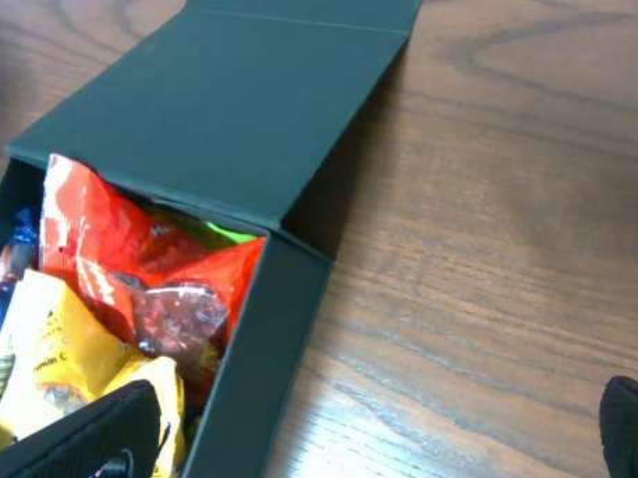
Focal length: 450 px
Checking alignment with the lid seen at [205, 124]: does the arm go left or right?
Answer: left
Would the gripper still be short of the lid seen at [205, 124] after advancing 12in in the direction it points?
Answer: No
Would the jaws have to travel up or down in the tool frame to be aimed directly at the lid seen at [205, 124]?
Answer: Up
